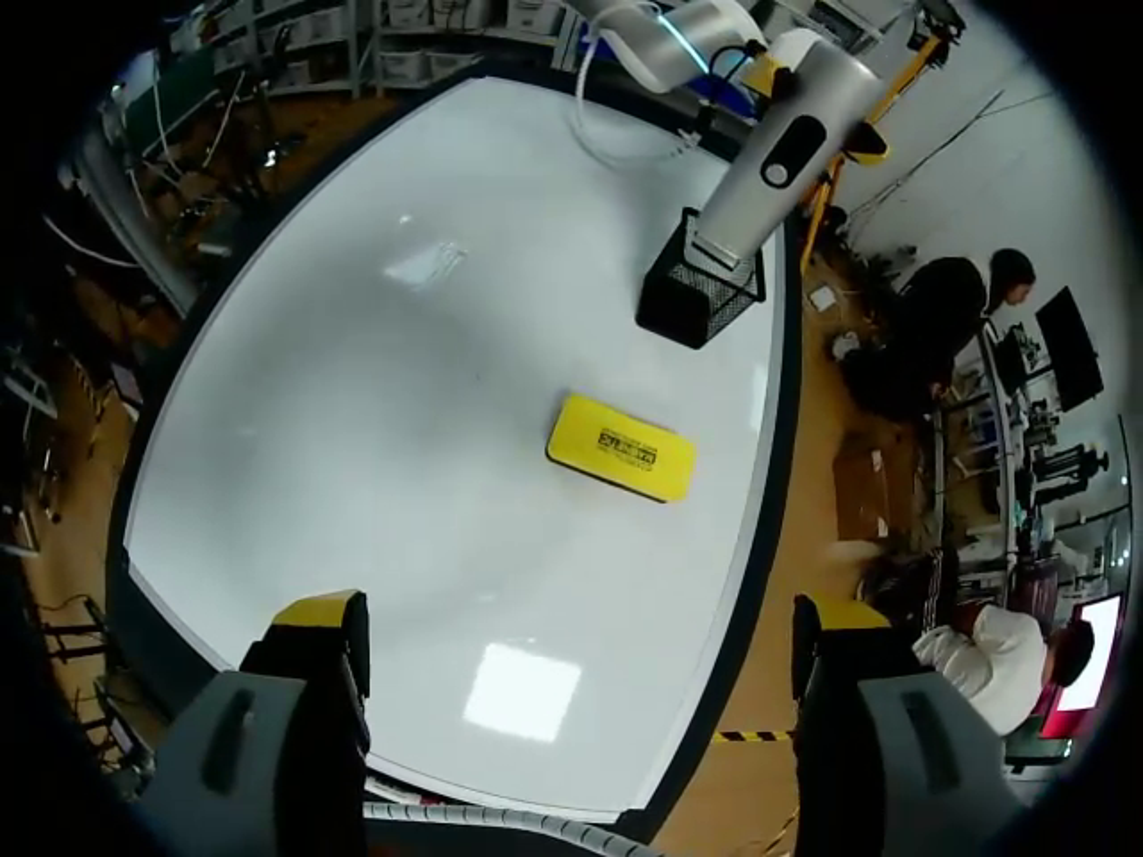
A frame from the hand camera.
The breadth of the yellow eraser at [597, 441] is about 5.0 centimetres.
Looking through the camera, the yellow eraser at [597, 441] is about 26.9 centimetres away.
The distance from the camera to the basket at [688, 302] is 34.0 centimetres.
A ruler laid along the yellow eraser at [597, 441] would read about 10.9 centimetres.
